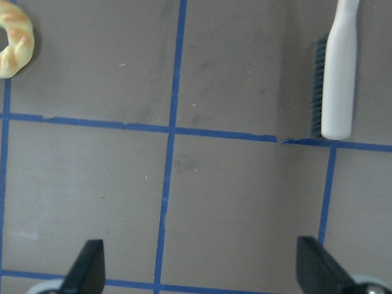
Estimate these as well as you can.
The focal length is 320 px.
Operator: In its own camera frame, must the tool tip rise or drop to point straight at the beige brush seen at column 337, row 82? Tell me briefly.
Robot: In the picture, up.
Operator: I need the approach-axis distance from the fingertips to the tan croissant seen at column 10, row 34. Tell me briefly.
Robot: 28.8 cm forward.
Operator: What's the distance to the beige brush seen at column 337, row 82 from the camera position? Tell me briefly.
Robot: Somewhere near 39.9 cm.
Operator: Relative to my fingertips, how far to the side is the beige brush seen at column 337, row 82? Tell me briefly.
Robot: About 19.0 cm right.
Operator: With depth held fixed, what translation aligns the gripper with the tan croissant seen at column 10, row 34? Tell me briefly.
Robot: Shift it 24.0 cm left and 16.1 cm up.
